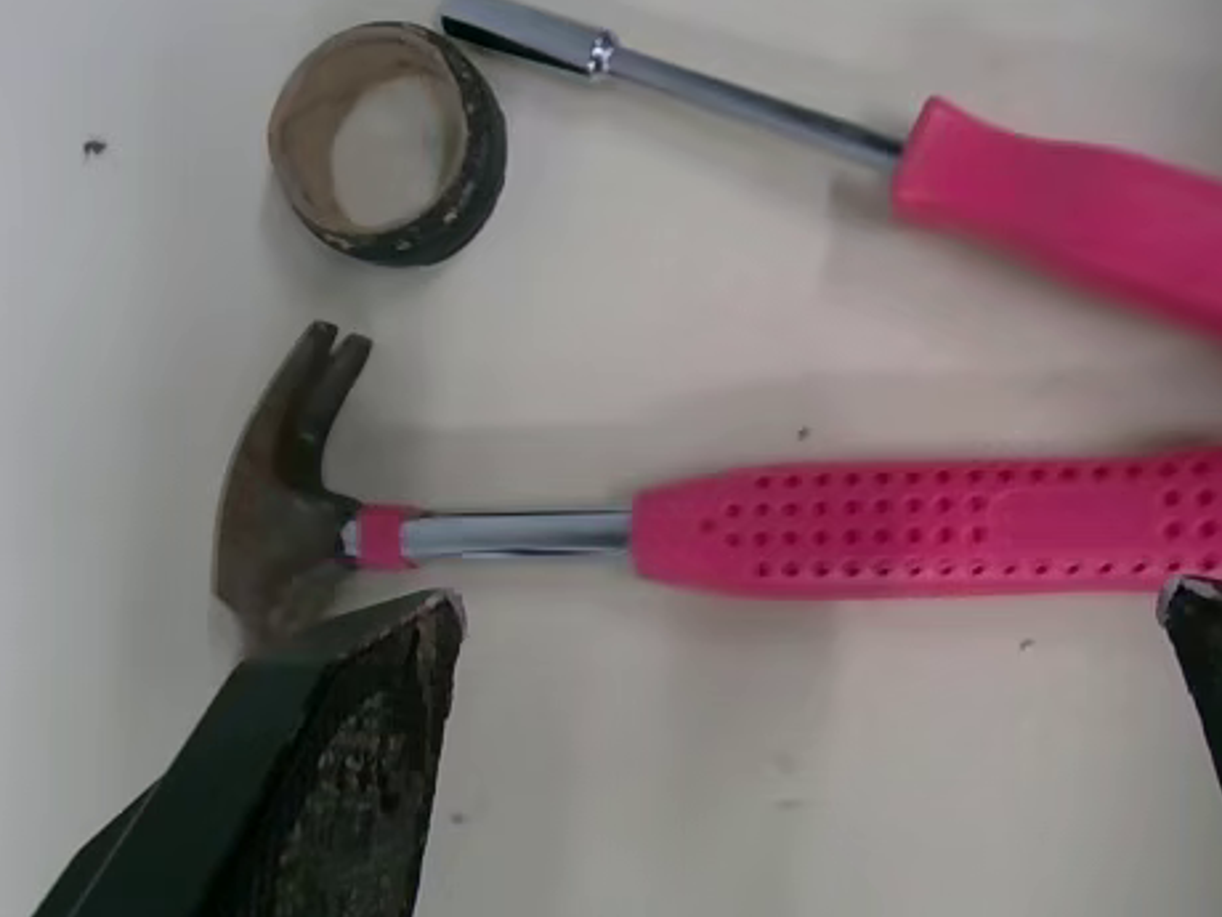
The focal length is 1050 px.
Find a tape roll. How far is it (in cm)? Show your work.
Location: (365, 57)
Edges: (304, 59), (476, 232)
Size in the image = √((476 − 304)² + (232 − 59)²) = 244 px
Real size ≈ 4.2 cm
Distance = focal length × real size ÷ size in the image = 1050 × 4.2 ÷ 244 = 18.1 cm
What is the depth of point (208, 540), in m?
0.187
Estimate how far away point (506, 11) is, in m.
0.174
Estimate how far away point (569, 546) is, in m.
0.166
